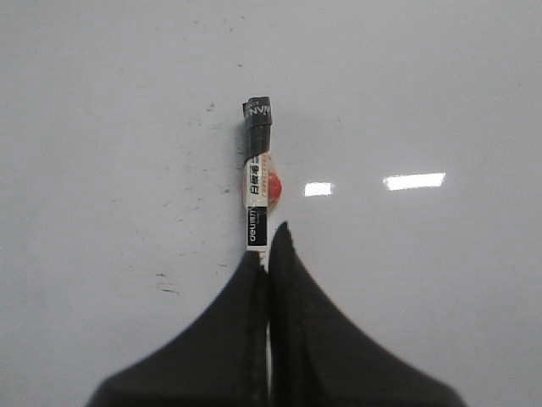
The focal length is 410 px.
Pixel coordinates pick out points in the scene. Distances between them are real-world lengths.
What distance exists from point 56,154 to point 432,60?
1.043ft

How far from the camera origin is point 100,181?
13.39 inches

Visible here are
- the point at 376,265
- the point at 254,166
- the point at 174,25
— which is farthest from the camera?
the point at 174,25

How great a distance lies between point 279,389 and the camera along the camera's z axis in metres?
0.087

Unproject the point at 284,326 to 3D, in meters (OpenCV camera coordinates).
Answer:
(0.003, 0.030, 0.088)

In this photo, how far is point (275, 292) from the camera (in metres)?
0.106

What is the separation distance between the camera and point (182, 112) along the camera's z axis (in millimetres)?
344

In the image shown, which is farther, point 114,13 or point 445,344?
point 114,13

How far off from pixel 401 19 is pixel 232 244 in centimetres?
23.1

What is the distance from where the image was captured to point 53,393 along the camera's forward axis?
1.063ft

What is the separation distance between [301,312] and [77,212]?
302mm

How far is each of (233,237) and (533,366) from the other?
241 mm

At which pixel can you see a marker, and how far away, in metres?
(258, 182), 0.294 metres

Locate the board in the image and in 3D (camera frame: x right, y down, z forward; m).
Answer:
(423, 85), at (0.123, -0.080, 0.338)

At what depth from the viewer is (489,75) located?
13.25 inches

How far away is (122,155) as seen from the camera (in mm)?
342

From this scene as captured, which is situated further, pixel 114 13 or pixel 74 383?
pixel 114 13

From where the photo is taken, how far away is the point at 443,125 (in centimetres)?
33.3

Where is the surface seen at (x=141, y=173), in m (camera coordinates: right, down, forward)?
(-0.106, -0.009, 0.339)
